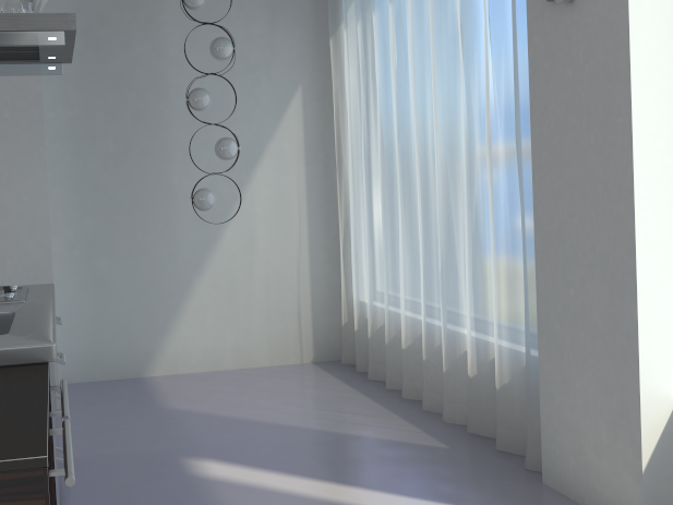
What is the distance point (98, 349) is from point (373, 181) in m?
2.38

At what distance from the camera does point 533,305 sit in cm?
442

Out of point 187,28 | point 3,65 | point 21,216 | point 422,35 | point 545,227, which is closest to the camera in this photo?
point 545,227

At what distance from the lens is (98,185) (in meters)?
6.97

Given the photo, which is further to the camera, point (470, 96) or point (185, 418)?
point (185, 418)

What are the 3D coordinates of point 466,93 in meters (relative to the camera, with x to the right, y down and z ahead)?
(0.66, -0.81, 4.95)

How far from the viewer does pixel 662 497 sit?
143 inches

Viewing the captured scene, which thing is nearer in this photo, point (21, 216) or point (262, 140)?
point (21, 216)

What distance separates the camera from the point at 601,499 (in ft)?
12.7

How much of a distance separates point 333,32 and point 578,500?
415 centimetres

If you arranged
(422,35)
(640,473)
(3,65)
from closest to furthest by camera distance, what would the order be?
1. (640,473)
2. (3,65)
3. (422,35)

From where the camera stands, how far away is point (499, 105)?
15.2ft

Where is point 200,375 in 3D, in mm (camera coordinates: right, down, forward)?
(-1009, 911, 7117)

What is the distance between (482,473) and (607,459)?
31.3 inches

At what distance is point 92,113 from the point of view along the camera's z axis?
6932 mm

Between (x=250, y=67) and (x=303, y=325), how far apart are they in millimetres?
2015

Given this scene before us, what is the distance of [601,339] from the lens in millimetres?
3807

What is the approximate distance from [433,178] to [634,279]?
6.92ft

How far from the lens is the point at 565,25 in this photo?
12.8ft

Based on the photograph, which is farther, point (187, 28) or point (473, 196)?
point (187, 28)

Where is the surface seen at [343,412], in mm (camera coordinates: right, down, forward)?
(36, 953, 5789)

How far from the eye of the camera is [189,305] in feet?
23.6

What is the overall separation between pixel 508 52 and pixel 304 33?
3044mm
